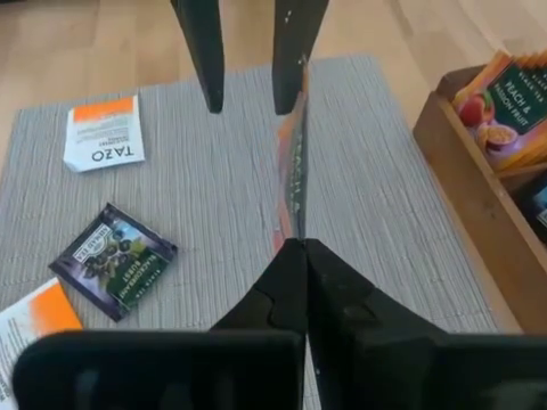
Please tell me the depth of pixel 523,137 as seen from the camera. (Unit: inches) Depth: 9.4 in.
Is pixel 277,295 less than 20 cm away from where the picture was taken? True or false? true
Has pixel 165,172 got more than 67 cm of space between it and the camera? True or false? false
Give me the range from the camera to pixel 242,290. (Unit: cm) I'd say 25.5 cm.
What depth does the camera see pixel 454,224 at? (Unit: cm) Around 27.9 cm.
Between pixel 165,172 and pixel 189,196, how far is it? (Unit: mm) Roughly 33 mm.
